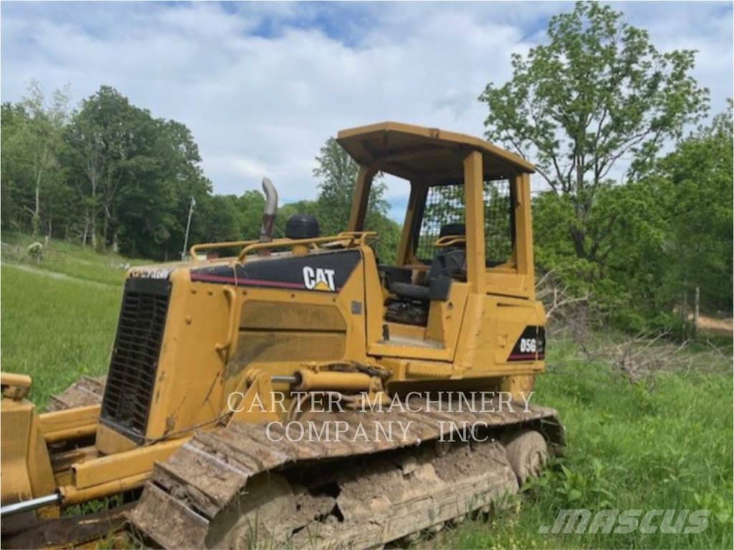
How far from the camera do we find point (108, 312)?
45.4ft

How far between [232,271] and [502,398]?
9.05 feet

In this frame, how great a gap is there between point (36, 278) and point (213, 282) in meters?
18.2

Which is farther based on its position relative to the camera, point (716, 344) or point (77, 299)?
point (716, 344)

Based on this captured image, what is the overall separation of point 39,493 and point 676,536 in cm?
428

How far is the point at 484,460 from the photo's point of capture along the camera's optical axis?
4.93 meters

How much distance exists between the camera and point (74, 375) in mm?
7484

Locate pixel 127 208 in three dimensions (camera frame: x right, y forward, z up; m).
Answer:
(-23.38, 62.03, 6.46)

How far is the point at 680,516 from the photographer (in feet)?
15.9

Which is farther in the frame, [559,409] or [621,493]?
[559,409]

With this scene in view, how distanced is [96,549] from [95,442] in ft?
3.87

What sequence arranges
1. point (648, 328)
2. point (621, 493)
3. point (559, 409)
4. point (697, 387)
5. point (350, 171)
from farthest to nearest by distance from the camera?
point (350, 171), point (648, 328), point (697, 387), point (559, 409), point (621, 493)

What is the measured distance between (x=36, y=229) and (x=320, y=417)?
48.9 m

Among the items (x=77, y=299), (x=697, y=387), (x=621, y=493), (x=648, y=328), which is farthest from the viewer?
(x=648, y=328)

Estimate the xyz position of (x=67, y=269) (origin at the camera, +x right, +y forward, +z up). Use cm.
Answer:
(-1370, 2906, 25)

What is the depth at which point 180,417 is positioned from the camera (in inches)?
147

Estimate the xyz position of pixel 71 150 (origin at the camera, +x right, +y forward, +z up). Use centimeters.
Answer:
(-2771, 5962, 1172)

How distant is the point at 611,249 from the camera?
2314 centimetres

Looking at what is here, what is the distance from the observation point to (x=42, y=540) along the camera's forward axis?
10.7 feet

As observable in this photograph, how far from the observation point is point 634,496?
5.20 meters

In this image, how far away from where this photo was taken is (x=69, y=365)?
8.12 metres

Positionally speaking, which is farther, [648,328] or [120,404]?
[648,328]

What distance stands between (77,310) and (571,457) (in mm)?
10989
